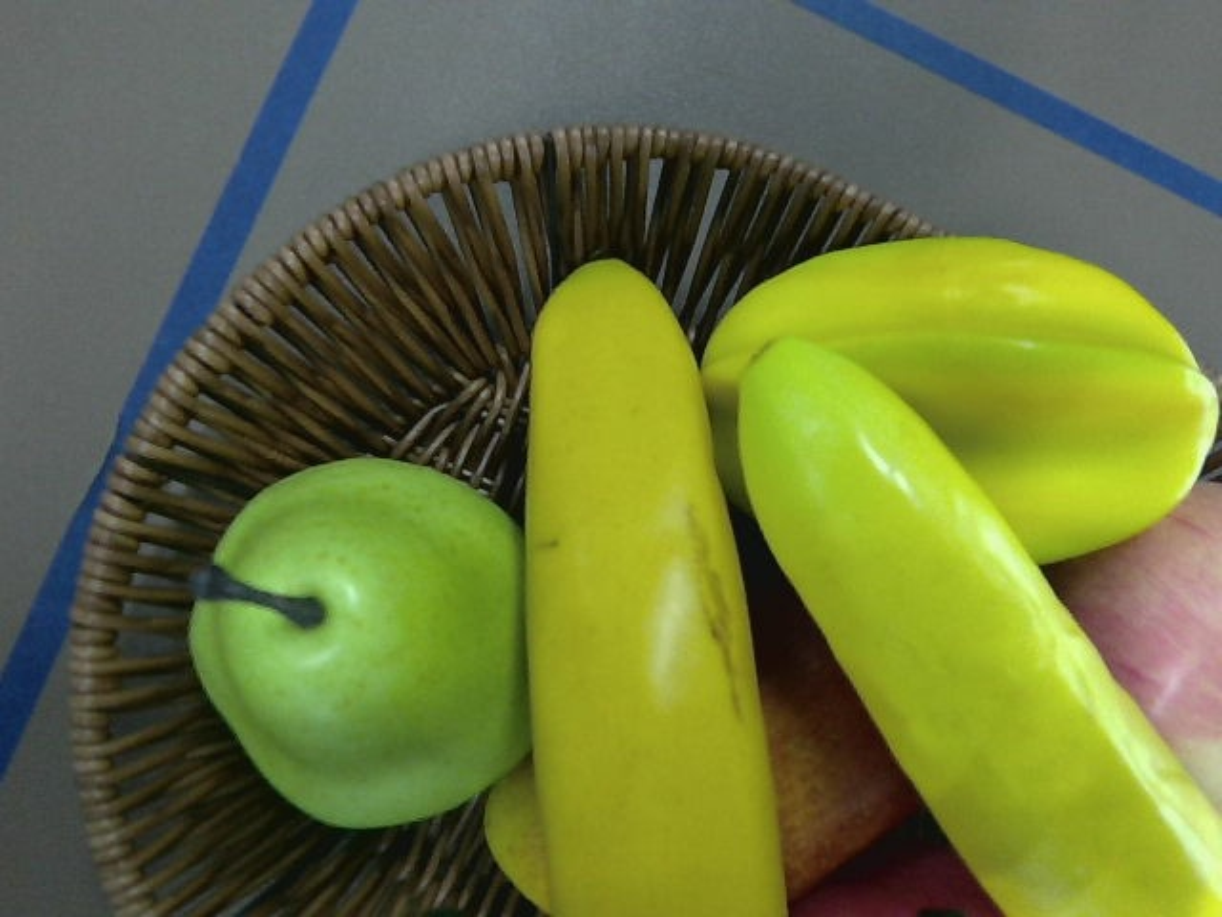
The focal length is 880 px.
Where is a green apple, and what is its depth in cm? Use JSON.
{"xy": [358, 640], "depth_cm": 14.1}
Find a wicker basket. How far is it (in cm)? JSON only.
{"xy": [375, 339], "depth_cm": 20.8}
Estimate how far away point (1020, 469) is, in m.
0.176
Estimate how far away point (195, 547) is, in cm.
19.8
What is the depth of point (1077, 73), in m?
0.252
